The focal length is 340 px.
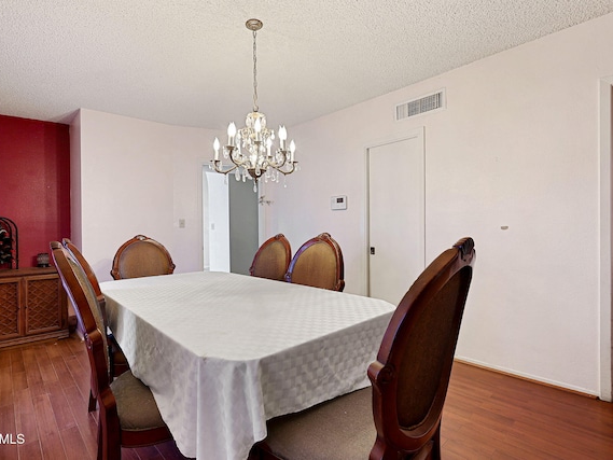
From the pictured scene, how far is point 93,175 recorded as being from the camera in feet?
11.7

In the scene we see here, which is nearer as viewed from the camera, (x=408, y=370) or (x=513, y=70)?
(x=408, y=370)

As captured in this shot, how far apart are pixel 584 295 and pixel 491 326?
25.5 inches

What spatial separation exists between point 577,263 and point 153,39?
3.21 m

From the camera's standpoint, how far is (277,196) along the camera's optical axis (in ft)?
15.5

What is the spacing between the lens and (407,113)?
10.5 feet

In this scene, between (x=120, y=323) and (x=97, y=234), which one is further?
(x=97, y=234)

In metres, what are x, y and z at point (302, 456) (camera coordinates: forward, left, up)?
(1.00, 0.01, -0.67)

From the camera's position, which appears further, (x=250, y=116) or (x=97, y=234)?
(x=97, y=234)

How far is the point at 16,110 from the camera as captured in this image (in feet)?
11.3

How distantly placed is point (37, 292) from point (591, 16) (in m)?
5.11

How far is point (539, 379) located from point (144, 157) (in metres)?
4.33

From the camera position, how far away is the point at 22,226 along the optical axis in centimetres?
368

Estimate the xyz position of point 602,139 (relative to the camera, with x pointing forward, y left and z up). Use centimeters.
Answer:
(219, -186, 57)

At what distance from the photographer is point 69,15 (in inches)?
76.7

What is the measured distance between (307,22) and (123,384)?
2.22 meters

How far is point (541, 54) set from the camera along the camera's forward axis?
2.43 meters

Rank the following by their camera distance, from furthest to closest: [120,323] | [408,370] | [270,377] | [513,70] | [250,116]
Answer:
[513,70], [250,116], [120,323], [270,377], [408,370]

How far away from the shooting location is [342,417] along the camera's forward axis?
1155 mm

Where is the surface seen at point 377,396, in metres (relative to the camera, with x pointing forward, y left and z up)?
(0.83, -0.17, -0.41)

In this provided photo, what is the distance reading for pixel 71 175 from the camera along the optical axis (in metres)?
3.93

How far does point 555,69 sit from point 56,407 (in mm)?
3989

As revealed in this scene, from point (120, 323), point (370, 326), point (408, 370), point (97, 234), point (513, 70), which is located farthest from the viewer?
point (97, 234)
